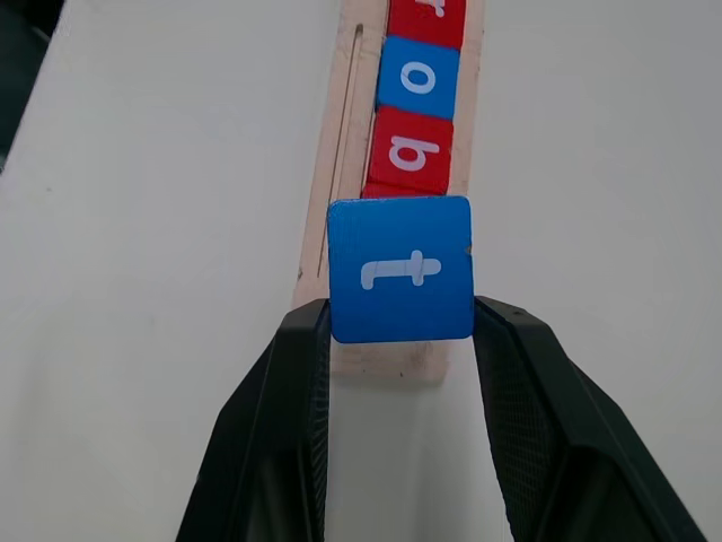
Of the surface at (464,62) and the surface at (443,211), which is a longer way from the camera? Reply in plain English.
Farther: the surface at (464,62)

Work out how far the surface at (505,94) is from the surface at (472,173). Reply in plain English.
About 43mm apart.

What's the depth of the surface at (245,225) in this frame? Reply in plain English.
That's 175mm.

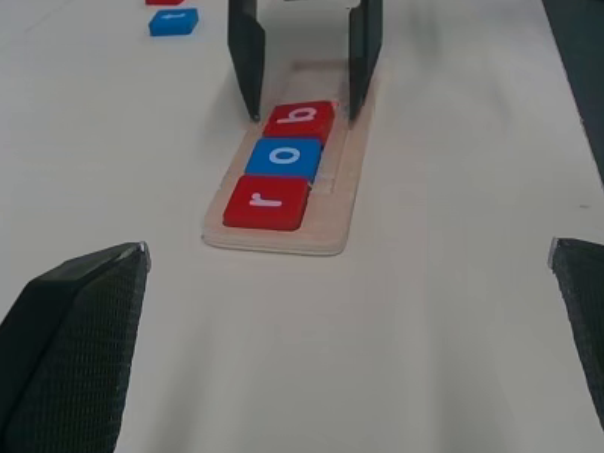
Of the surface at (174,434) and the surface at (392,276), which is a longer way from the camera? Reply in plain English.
Farther: the surface at (392,276)

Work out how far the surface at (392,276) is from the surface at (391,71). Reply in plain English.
About 175mm apart.

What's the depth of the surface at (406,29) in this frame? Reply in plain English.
That's 412mm.

